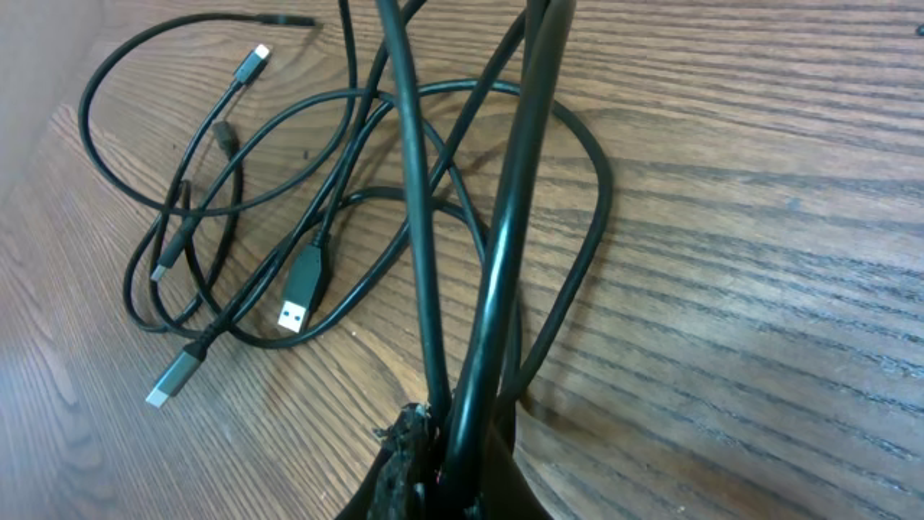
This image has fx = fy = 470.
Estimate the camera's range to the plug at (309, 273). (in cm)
21.7 cm

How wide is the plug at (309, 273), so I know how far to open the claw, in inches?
0.8 in

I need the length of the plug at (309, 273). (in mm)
44 mm

